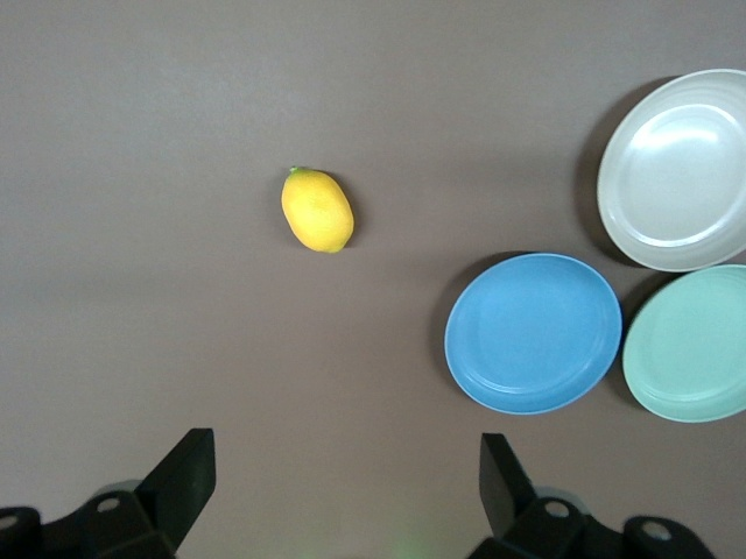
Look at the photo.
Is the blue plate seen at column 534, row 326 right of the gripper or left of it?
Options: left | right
right
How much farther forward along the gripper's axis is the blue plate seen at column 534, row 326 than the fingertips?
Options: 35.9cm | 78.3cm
35.9cm
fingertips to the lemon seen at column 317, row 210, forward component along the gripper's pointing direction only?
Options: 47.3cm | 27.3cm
27.3cm
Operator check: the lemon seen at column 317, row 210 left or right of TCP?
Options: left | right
left
